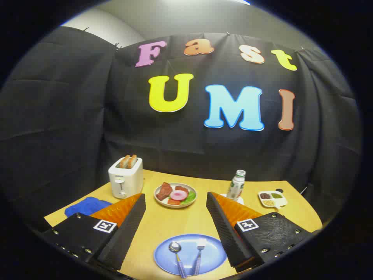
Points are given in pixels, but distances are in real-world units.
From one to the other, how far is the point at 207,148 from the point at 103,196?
2.062ft

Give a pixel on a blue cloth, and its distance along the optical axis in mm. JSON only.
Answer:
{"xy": [85, 206], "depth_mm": 287}

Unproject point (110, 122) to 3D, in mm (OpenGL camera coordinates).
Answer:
(-585, 165, -856)

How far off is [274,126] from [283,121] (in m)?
0.072

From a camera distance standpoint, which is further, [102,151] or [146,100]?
[102,151]

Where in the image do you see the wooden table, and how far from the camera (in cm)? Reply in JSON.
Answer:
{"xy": [174, 224], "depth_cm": 36.0}

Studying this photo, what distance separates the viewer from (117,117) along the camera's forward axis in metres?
0.832

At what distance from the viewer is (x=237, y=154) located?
68.6 centimetres

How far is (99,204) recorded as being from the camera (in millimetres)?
327

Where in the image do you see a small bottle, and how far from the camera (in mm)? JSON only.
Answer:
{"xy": [236, 184], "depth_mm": 439}

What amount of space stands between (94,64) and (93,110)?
450 millimetres

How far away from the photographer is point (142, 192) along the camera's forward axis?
55.7 centimetres

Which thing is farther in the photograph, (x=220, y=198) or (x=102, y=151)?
(x=102, y=151)

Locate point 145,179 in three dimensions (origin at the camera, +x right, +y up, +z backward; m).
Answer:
(-0.245, -0.275, -0.712)

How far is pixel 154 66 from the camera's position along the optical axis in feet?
2.310

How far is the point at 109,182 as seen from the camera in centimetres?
59.8

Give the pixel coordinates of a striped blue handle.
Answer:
(176, 255)

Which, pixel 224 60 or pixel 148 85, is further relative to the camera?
pixel 148 85

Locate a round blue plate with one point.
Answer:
(213, 255)

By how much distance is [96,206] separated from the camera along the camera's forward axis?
0.309m

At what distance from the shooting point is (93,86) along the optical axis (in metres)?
0.683

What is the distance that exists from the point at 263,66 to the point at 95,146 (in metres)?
1.330
